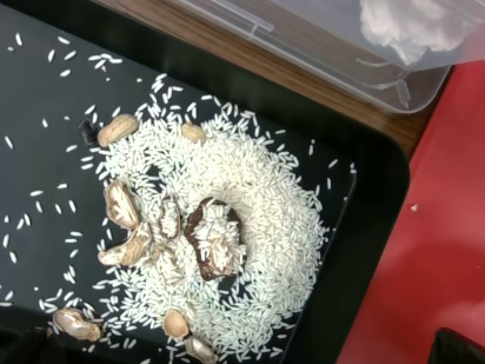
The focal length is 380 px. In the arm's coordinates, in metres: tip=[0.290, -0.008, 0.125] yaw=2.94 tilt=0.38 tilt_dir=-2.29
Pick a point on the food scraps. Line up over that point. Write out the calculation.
Food scraps: pixel (205, 236)
Where the gripper would land: (205, 253)
Error right in the picture ≈ 0.000 m
Error up in the picture ≈ 0.009 m
Picture right, in the arm's axes = (cos(yaw), sin(yaw)) = (cos(2.94), sin(2.94)) = (-0.980, 0.200)
Picture up, in the arm's axes = (-sin(yaw), cos(yaw)) = (-0.200, -0.980)
Move = error right × picture right + error up × picture up = 0.000 × (-0.980, 0.200) + 0.009 × (-0.200, -0.980) = (-0.002, -0.009) m
Goal = tip + move = (0.290, -0.008) + (-0.002, -0.009) = (0.288, -0.017) m
Length of the move = √((-0.002)² + (-0.009)²) = 0.009 m
Lined up before the move (within 0.02 m)? 0.009 < 0.02, so yes
